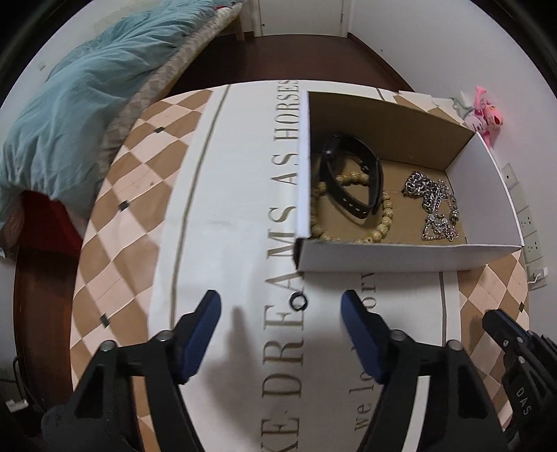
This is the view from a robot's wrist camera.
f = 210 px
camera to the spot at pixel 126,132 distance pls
29.5 centimetres

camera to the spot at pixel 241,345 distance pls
13.6 centimetres

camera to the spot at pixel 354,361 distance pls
12.8 centimetres

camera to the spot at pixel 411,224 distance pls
16.2 centimetres

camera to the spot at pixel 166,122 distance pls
23.1 centimetres

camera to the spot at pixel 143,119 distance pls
24.3 centimetres

